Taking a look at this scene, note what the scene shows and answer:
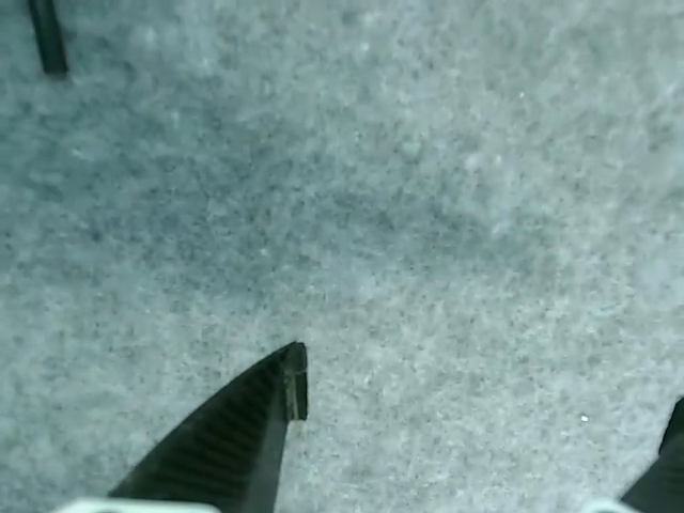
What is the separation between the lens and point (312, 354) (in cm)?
14.5

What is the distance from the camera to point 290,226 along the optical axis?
135 mm

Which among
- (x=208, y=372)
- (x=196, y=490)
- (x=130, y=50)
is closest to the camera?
(x=196, y=490)

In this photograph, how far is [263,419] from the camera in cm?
9.8

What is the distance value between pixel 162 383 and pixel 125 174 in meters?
0.062

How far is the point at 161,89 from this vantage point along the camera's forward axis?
125 millimetres

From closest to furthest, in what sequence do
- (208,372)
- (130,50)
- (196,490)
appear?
(196,490), (130,50), (208,372)

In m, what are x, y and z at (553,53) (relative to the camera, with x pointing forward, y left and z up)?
(0.130, -0.053, 0.055)

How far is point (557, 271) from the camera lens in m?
0.143

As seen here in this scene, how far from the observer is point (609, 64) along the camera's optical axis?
0.131 metres

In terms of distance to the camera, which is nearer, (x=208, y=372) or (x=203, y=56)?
(x=203, y=56)

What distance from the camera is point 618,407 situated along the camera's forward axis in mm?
154

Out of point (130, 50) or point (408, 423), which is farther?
point (408, 423)

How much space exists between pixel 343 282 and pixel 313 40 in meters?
0.066

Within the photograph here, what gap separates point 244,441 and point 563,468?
0.382ft

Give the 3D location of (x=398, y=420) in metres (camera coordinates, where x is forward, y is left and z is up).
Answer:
(0.151, -0.013, -0.051)

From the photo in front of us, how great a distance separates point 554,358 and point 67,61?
6.28 inches

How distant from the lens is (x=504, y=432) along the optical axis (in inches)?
6.08

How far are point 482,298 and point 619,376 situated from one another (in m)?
0.052

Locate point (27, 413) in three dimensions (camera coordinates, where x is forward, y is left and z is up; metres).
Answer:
(0.146, 0.099, -0.047)

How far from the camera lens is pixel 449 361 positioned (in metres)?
0.148

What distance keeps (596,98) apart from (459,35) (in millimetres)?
42
